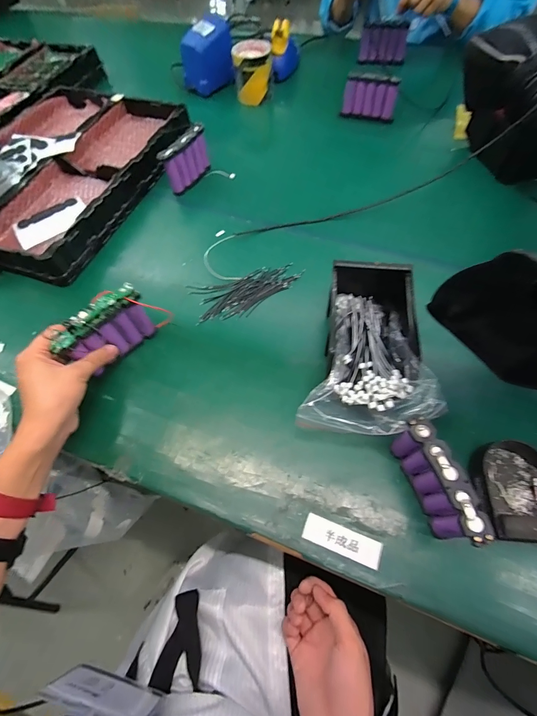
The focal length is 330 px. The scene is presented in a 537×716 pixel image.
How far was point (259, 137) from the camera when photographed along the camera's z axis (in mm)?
778

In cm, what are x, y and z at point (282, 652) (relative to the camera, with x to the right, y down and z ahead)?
(1.7, 35.2, 39.3)

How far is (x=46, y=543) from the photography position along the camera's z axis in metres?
0.65

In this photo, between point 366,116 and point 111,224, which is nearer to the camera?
point 111,224

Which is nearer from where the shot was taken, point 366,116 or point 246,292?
point 246,292

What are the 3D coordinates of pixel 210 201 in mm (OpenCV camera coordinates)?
(-117, -316, 664)

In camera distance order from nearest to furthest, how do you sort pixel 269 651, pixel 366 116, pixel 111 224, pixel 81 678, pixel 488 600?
pixel 81 678 → pixel 488 600 → pixel 269 651 → pixel 111 224 → pixel 366 116

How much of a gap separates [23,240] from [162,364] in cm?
36.4

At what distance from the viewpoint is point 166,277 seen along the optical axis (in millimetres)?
545

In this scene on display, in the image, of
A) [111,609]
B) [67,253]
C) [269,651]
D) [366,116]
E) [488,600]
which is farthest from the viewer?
[111,609]

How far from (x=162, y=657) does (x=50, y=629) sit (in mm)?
886

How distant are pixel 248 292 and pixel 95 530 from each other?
1.666ft

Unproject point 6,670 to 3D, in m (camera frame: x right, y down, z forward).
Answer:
(-0.729, 0.869, 0.914)

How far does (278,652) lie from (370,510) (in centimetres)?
21.1

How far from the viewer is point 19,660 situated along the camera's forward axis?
93.5 cm

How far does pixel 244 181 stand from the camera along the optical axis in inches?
26.73

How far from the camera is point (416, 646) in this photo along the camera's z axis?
99.7cm

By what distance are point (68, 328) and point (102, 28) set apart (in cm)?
174.6

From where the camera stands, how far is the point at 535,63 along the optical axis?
54.7 centimetres

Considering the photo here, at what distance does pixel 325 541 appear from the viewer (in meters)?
0.35

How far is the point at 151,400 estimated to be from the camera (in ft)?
1.49

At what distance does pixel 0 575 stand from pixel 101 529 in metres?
0.28

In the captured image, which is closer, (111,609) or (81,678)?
(81,678)
